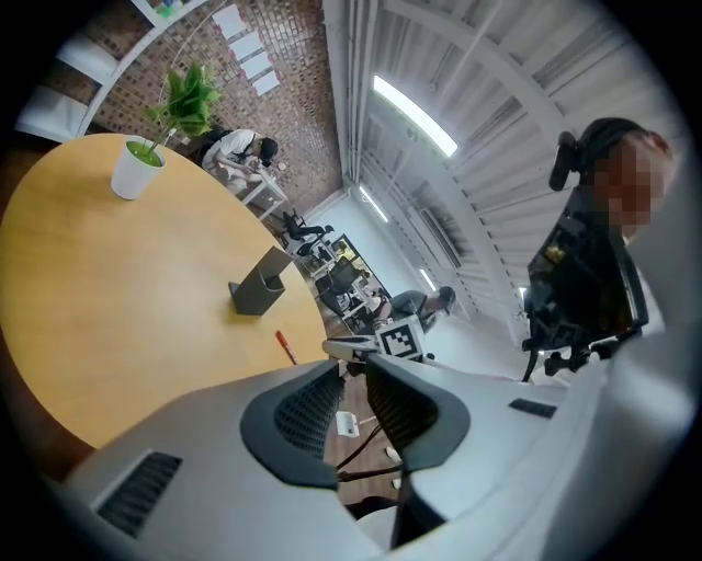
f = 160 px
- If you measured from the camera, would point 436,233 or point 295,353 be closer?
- Point 295,353 is closest.
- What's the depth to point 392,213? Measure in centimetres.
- 416 cm or so.
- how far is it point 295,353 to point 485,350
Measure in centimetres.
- Looks like 445 cm.
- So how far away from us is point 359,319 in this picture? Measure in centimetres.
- 396 cm.
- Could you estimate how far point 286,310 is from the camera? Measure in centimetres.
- Roughly 53 cm.
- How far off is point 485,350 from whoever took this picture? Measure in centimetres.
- It's 307 cm away.
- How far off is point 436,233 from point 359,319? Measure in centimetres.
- Close to 256 cm.
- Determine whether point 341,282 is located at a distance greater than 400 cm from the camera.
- No.
